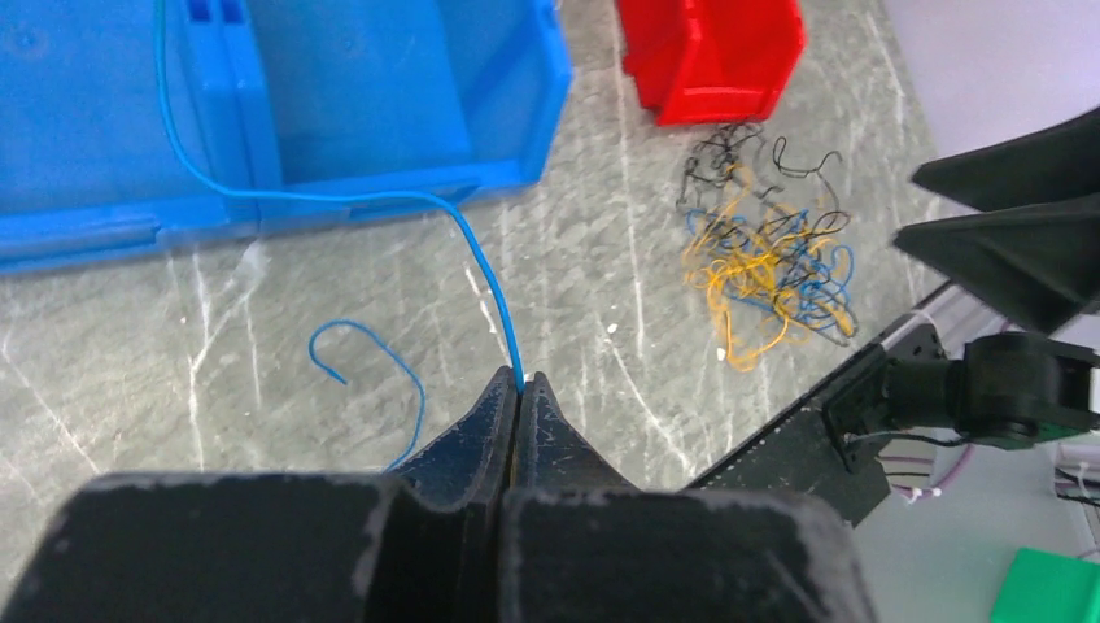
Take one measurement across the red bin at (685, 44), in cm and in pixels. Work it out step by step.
Real span ≈ 13.4 cm
Opposite edges: (624, 62), (795, 62)
Span in the image = 795 − 624 = 171 px
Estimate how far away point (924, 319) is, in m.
0.583
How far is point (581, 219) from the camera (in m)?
0.406
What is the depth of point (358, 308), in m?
0.327
